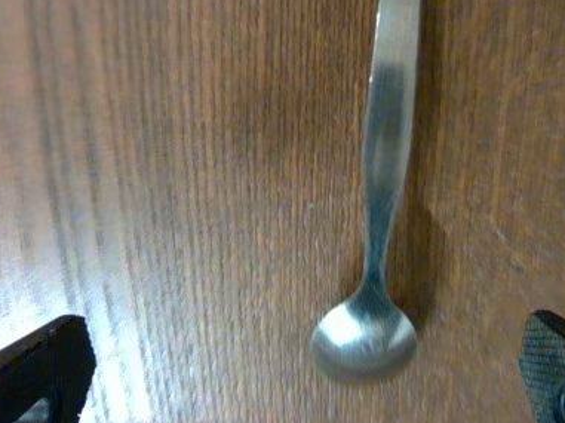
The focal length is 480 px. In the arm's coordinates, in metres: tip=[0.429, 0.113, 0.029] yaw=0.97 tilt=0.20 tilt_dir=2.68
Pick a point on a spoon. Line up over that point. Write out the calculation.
Spoon: at (365, 336)
Where the gripper would land: (310, 256)
Offset right in the image ~ 0.015 m
Offset up in the image ~ -0.022 m
Image right, in the arm's axes = (cos(yaw), sin(yaw)) = (cos(0.97), sin(0.97)) = (0.565, 0.825)
Image up, in the arm's axes = (-sin(yaw), cos(yaw)) = (-0.825, 0.565)
Move = offset right * image right + offset up * image up = 0.015 * (0.565, 0.825) + (-0.022) * (-0.825, 0.565) = (0.027, 0.000) m
Target = tip + move = (0.429, 0.113) + (0.027, 0.000) = (0.456, 0.113) m
Length of the move = sqrt(0.027**2 + 0.000**2) = 0.027 m
Lined up before the move (within 0.02 m)? 0.027 >= 0.02, so no
